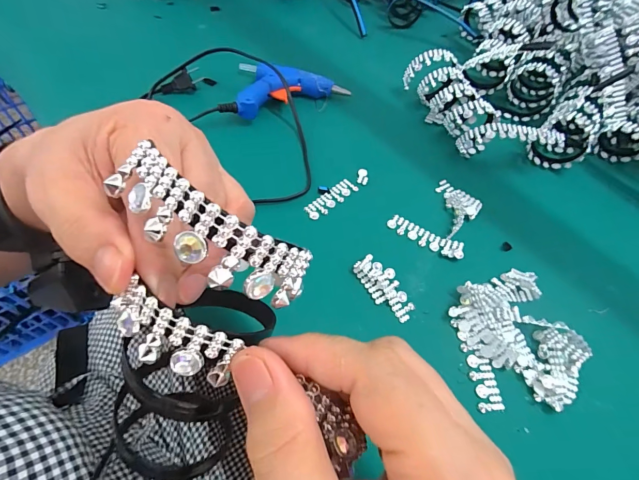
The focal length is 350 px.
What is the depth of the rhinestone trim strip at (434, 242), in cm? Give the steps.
Edges: (389, 218), (463, 258)
Real span ~ 8.7 cm
Span in the image = sqrt((463 - 389)**2 + (258 - 218)**2) = 84 px
Distance from the camera = focal length * real span / span in the image = 350 * 8.7 / 84 = 36.2 cm
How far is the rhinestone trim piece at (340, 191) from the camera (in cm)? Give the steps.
Edges: (307, 214), (366, 169)
Real span ~ 8.1 cm
Span in the image = sqrt((366 - 307)**2 + (214 - 169)**2) = 74 px
Distance from the camera = focal length * real span / span in the image = 350 * 8.1 / 74 = 38.3 cm
